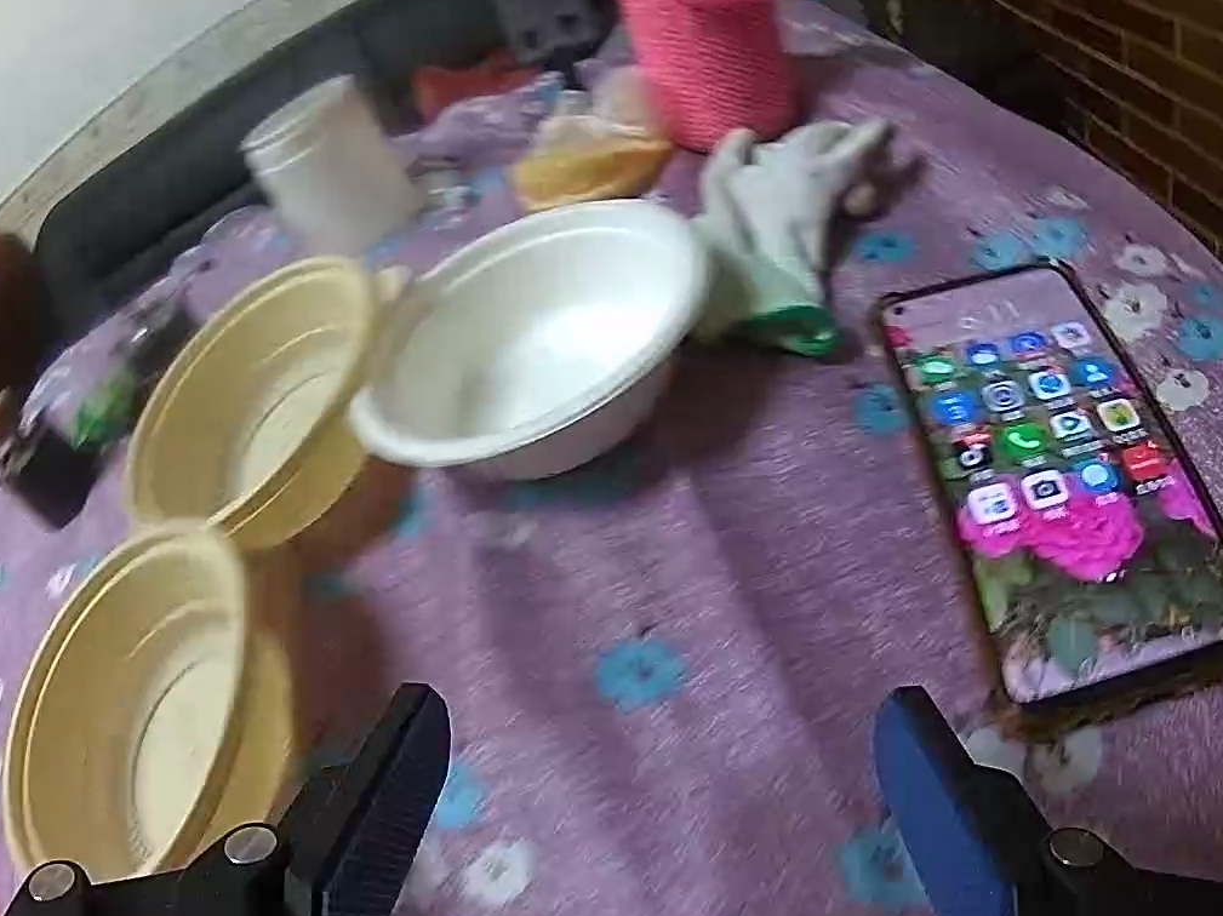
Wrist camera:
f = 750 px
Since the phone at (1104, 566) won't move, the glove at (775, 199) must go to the right in the image to meet it.
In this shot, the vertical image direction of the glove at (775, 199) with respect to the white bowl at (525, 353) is up.
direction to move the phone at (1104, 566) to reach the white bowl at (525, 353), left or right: left
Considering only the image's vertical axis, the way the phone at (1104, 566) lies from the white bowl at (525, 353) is down.
